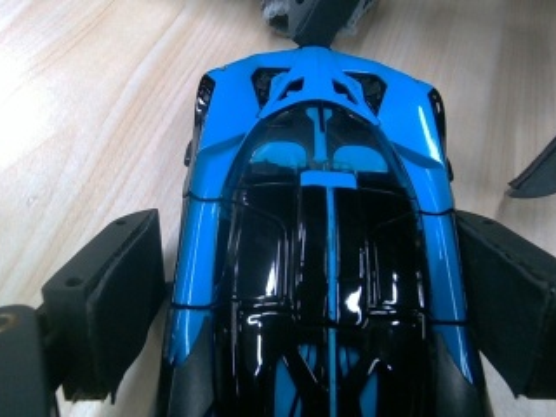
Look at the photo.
distance from the surface at [289, 160] to the car located at [320, 174] is roughly 10 millimeters
Looking through the camera, the surface at [522, 251] is about 69 millimeters away.
The distance between the lens and the car located at [320, 174] is 75 millimeters.
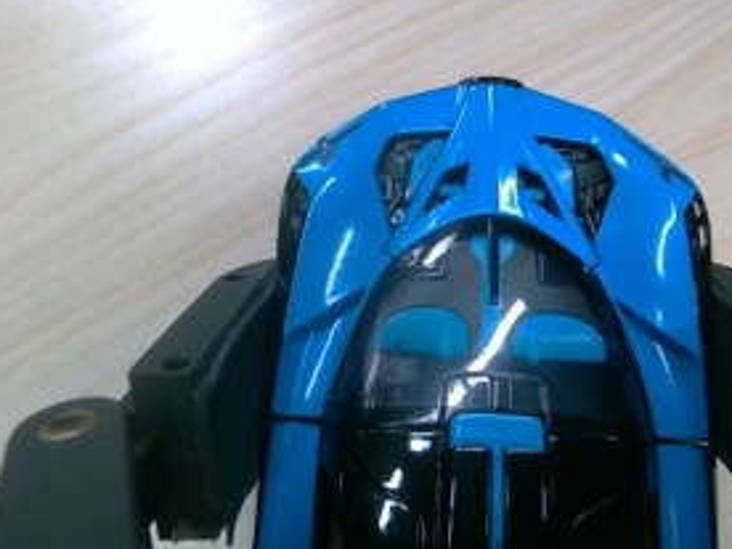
distance from the surface at [303, 83] to the blue toy car located at [491, 340] is roughly 117 millimeters
Looking through the camera, the blue toy car located at [491, 340] is about 75 millimeters away.
The distance between the lens and the surface at [606, 425] is 70 millimeters.
